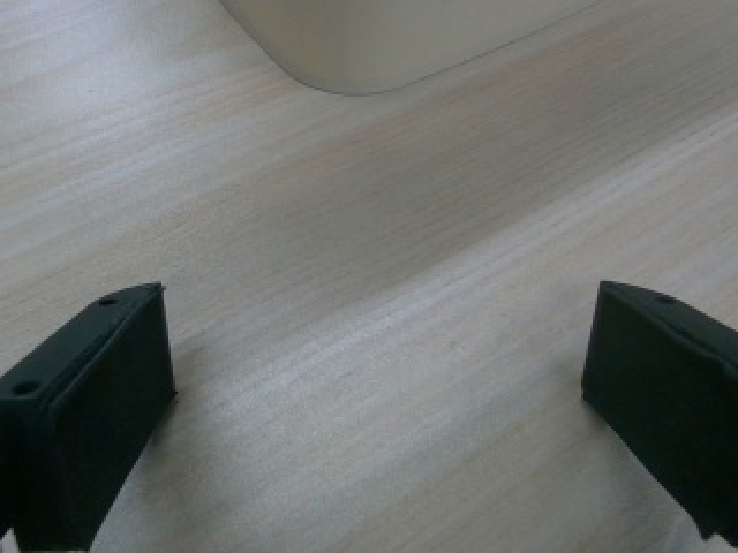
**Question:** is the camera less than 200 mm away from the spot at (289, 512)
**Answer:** Yes.

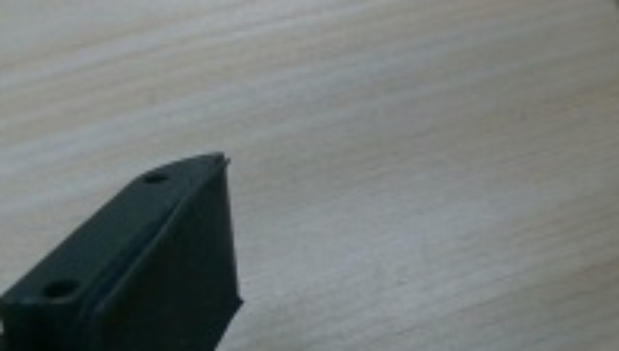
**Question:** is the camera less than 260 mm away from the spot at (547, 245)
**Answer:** Yes.

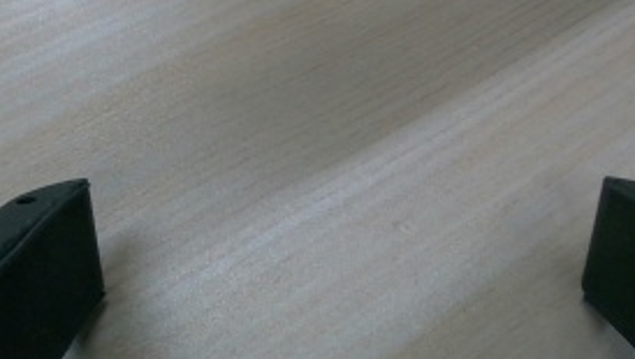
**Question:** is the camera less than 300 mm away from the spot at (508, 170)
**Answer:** Yes.

